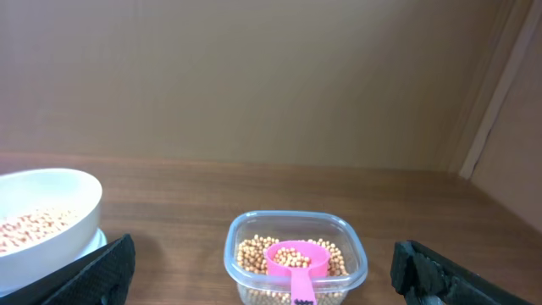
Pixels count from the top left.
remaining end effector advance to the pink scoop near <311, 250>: 7.7 in.
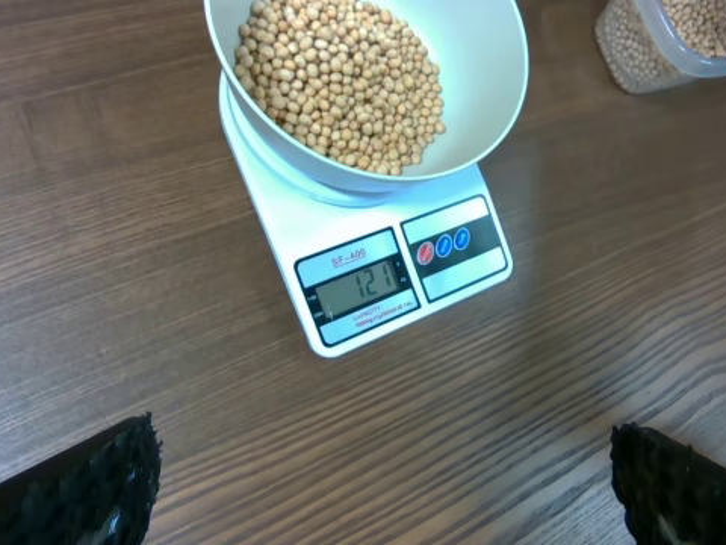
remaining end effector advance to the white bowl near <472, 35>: 10.2 in.
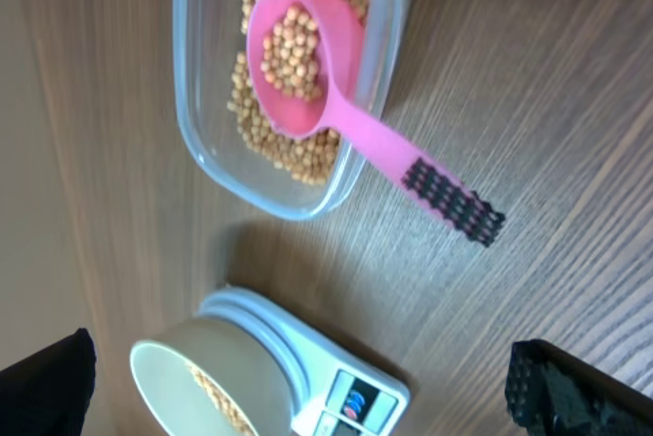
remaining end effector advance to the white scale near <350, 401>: 8.2 in.
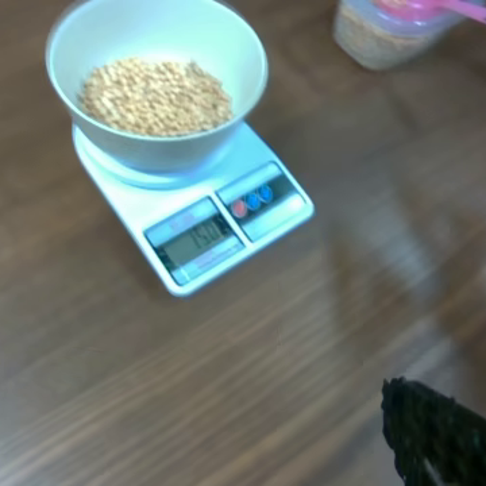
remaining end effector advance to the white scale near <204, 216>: 10.7 in.
